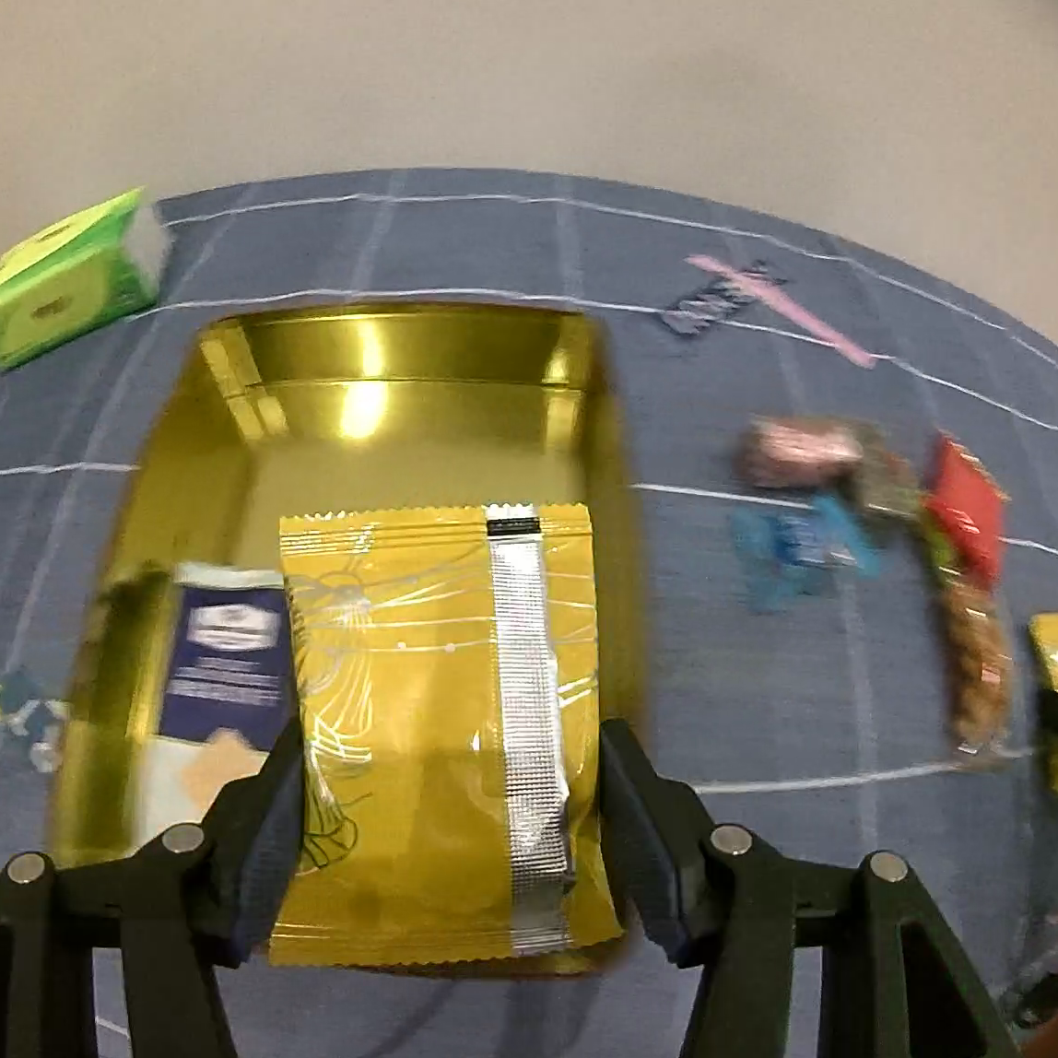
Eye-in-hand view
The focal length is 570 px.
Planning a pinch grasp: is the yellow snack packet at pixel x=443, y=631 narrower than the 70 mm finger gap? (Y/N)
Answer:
Y
